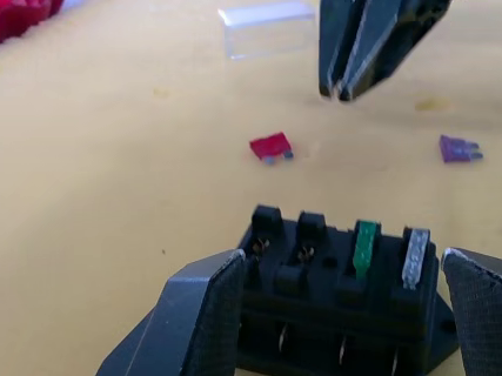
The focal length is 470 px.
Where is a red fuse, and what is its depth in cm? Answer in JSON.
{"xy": [272, 146], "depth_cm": 23.6}
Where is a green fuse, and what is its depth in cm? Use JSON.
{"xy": [366, 234], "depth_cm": 14.0}
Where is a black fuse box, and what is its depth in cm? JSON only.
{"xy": [325, 324], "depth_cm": 13.5}
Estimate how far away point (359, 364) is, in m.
0.137
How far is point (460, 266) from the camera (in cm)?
9.0
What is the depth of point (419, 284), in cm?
12.9
